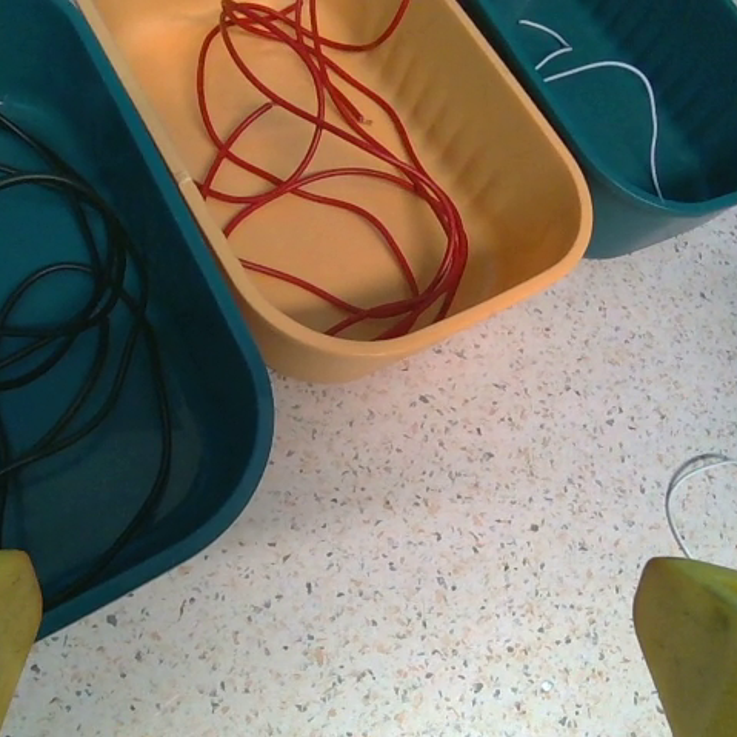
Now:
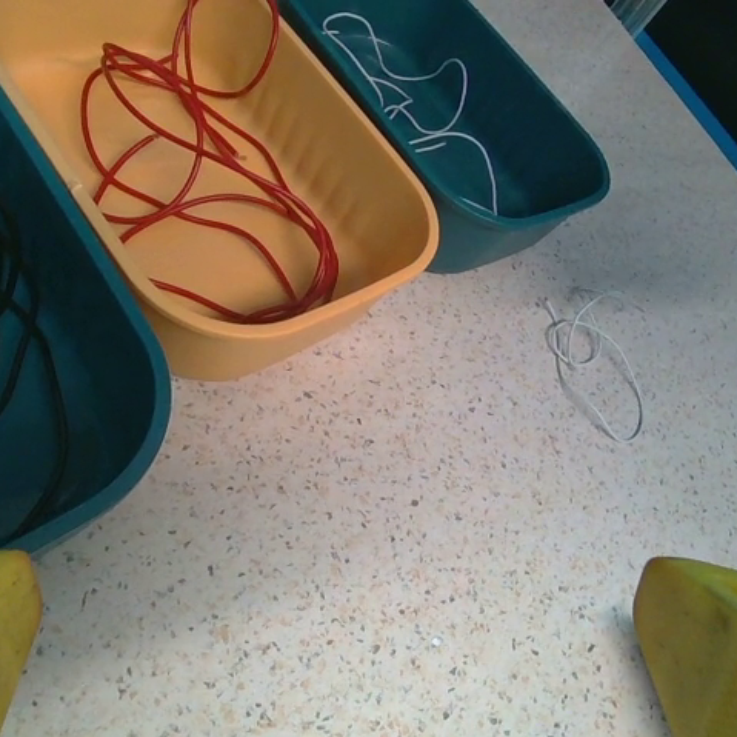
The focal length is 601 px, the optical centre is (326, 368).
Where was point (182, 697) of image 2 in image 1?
[273, 718]
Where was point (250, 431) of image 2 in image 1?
[358, 438]
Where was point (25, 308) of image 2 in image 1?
[135, 298]
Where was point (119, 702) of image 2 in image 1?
[211, 715]
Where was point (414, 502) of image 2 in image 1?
[534, 527]
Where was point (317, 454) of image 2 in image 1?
[430, 467]
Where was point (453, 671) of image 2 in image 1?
[562, 721]
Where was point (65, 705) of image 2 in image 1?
[160, 713]
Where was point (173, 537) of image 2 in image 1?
[272, 550]
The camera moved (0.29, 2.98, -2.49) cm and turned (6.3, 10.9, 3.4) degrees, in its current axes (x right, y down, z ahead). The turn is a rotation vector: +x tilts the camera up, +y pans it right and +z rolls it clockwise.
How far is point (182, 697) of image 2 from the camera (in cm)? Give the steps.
Same point in image 1: (273, 718)
Lens distortion: small
With the camera's turn undone = (273, 718) rotated by (-6.3, -10.9, -3.4) degrees = (171, 834)
Disparity in y = 834 - 697 = 137 px
Pixels from centre = 834 - 368 = 466 px
Depth = (focal length · move down - pixels from centre · move ahead) / disparity = (601 · 2.98 - 466 · (-2.49)) / 137 = (1790.98 - (-1160.34)) / 137 = 2951.32 / 137 = 21.5 cm
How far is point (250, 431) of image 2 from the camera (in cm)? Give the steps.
Same point in image 1: (358, 438)
Lens distortion: small
With the camera's turn undone = (358, 438) rotated by (-6.3, -10.9, -3.4) degrees = (249, 508)
Disparity in y = 508 - 431 = 77 px
Pixels from centre = 508 - 368 = 140 px
Depth = (focal length · move down - pixels from centre · move ahead) / disparity = (601 · 2.98 - 140 · (-2.49)) / 77 = (1790.98 - (-348.6)) / 77 = 2139.58 / 77 = 27.8 cm
